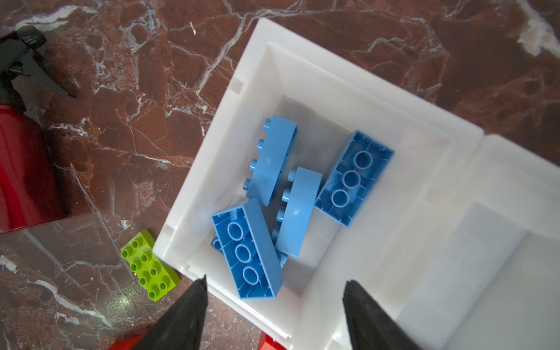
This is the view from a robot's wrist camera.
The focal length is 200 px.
Input: from the fingertips, is the green lego at pixel x=158, y=277 under 80 mm away
Yes or no?
Output: no
Input: from the fingertips, is the blue brick at pixel x=240, y=225 under 100 mm away
Yes or no?
Output: yes
Input: from the fingertips, is the blue lego at pixel x=364, y=157 under 60 mm away
Yes or no?
Output: no
